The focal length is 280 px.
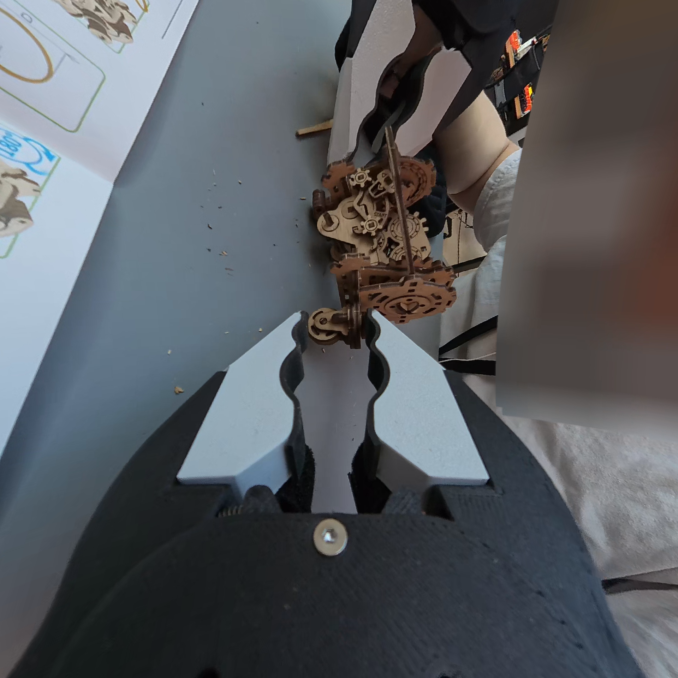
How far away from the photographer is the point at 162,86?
120mm

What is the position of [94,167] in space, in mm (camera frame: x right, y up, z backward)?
(-83, 58, -96)

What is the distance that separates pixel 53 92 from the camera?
8.6 centimetres

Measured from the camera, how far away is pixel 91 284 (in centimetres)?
9.4

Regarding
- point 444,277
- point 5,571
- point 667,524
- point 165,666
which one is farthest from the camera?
point 667,524

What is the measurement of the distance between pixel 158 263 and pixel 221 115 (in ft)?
0.289

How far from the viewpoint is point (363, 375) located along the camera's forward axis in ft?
0.678

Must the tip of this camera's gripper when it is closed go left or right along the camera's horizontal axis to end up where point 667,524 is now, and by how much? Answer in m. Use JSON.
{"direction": "right", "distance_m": 0.213}

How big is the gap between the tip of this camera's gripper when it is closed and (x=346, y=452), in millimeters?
92

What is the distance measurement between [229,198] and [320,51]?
17.3cm

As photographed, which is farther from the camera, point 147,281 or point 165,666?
point 147,281

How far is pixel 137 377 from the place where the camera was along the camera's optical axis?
100 mm

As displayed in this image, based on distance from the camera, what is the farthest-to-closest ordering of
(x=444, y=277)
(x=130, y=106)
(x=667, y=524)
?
(x=667, y=524) → (x=444, y=277) → (x=130, y=106)

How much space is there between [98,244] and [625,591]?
362 mm

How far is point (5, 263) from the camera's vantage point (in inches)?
2.75

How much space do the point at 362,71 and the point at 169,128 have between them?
0.356ft

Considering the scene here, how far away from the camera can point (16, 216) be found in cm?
7.2

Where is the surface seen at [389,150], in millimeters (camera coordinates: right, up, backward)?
(27, 101, -152)

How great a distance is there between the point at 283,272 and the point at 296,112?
113 mm

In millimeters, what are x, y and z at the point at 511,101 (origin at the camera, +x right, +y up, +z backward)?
(1619, 2233, -2670)

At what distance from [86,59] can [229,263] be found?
0.249 feet

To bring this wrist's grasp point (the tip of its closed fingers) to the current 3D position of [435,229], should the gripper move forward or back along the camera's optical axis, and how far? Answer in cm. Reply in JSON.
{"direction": "forward", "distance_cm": 18.5}

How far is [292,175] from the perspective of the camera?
0.575 feet

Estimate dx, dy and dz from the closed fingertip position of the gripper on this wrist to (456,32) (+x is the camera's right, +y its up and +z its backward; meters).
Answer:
(0.068, 0.160, -0.009)

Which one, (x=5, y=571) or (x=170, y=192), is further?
(x=170, y=192)

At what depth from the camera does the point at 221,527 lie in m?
0.052
